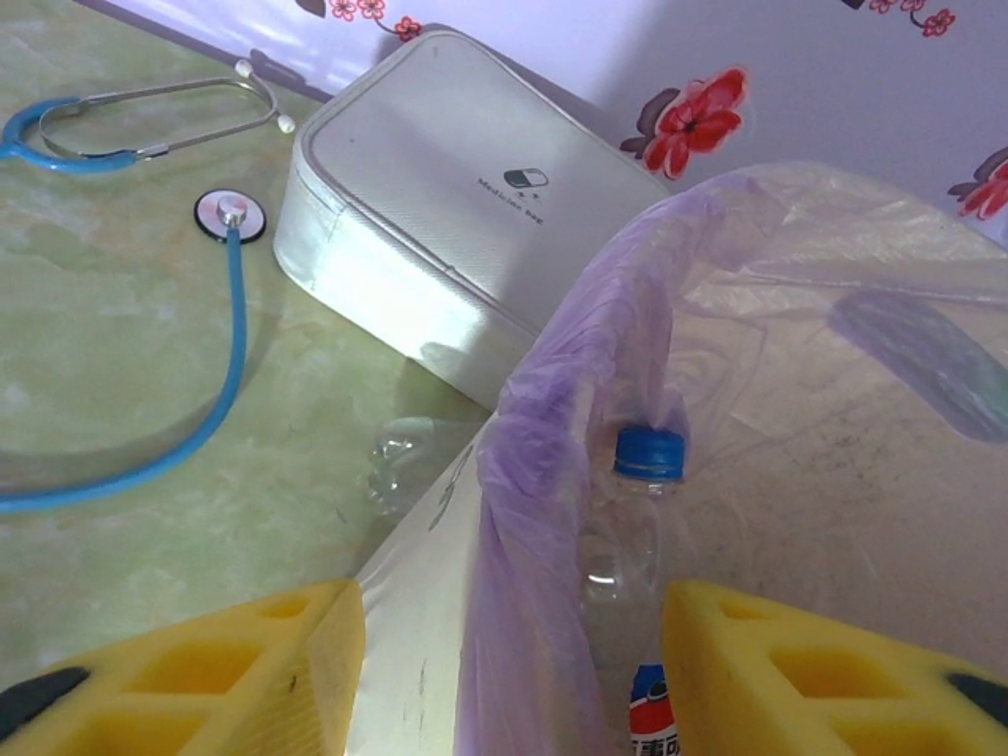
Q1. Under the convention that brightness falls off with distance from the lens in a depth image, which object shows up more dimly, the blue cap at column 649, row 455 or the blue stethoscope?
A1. the blue stethoscope

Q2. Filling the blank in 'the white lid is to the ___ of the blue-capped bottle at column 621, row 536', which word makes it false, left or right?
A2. right

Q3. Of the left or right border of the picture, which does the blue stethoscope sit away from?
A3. right

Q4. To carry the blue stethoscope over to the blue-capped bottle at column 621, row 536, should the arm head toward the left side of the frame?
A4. no

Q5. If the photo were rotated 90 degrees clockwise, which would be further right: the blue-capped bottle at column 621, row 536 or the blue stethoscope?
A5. the blue stethoscope

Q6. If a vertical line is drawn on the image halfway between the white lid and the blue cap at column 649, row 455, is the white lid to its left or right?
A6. left

